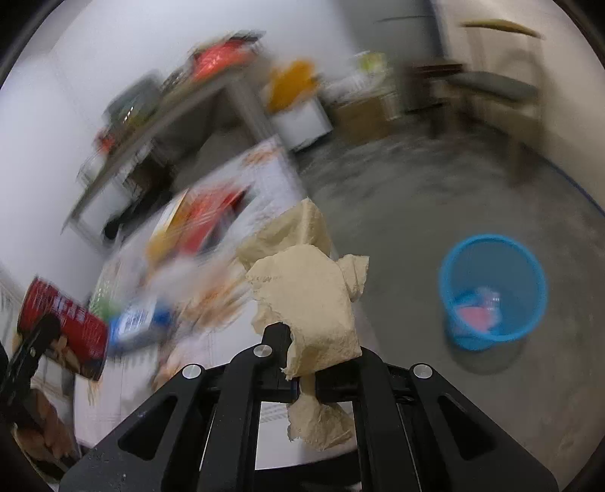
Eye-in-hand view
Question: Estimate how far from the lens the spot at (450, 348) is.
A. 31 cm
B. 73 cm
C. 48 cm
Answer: C

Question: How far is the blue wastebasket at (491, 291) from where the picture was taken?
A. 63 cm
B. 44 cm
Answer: B

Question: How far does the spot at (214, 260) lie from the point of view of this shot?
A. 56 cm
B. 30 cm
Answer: B

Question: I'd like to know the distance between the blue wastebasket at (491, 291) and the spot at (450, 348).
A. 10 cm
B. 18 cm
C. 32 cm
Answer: B

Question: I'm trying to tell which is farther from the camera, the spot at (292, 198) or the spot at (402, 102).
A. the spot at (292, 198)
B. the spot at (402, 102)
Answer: B

